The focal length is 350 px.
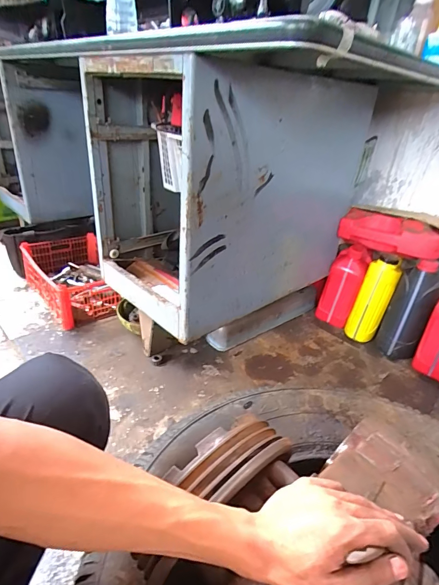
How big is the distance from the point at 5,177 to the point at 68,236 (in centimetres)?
56.3

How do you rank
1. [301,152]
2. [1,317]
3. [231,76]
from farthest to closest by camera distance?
1. [1,317]
2. [301,152]
3. [231,76]

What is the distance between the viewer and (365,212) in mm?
1070

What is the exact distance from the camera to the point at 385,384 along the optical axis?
0.99m

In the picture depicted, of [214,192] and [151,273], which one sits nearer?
[214,192]

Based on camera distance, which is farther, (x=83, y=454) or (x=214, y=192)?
(x=214, y=192)

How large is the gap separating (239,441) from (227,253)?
454mm

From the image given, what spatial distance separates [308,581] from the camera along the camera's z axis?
0.28 m

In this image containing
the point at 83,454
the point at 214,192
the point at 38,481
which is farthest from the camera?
the point at 214,192

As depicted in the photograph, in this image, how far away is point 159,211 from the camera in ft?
3.60

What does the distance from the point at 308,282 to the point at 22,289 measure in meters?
1.00

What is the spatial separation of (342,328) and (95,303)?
827 mm

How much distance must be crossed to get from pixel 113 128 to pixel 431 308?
979 mm

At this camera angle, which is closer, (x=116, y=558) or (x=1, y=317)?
(x=116, y=558)

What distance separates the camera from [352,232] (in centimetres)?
105.6

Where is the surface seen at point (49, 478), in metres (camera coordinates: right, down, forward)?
(-0.123, 0.135, 0.255)

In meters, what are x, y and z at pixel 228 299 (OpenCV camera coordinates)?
(0.022, 0.016, 0.849)

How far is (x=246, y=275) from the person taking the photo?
2.790ft

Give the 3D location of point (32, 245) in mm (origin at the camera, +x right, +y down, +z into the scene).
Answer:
(-683, -173, 1286)

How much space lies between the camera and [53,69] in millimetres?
1203

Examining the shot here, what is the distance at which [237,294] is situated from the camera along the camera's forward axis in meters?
0.86

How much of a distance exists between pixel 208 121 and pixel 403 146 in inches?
29.61

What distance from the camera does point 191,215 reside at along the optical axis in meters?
0.67
